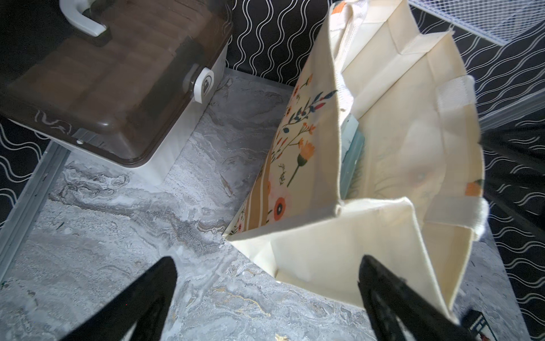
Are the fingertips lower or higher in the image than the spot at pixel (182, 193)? Lower
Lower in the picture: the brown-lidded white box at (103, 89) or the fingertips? The fingertips
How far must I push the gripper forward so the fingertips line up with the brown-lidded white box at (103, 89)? 0.149 meters
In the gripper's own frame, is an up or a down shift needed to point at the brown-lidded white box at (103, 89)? Up
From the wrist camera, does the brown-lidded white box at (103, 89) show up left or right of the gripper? Left
